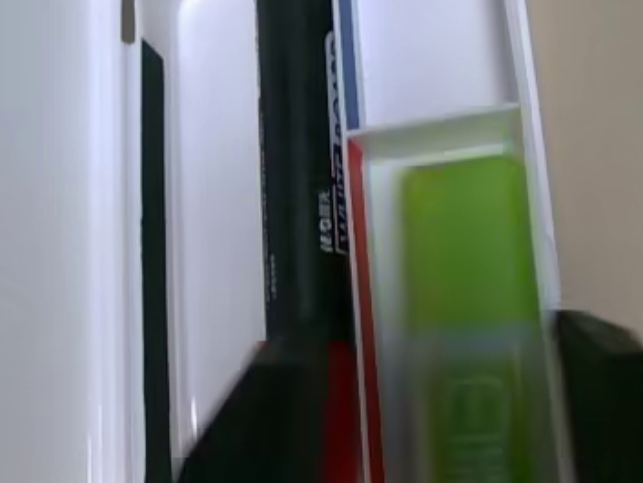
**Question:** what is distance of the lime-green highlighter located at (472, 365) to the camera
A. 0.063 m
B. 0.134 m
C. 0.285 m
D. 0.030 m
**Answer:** B

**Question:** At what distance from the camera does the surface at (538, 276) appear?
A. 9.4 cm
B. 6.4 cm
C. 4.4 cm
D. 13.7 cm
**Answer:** D

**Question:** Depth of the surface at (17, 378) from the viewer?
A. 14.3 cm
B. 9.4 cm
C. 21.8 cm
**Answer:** A

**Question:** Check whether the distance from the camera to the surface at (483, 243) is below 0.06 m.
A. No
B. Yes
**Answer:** A

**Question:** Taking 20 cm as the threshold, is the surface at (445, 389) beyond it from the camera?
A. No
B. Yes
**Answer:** A

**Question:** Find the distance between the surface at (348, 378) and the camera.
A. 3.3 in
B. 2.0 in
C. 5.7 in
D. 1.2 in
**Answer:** C

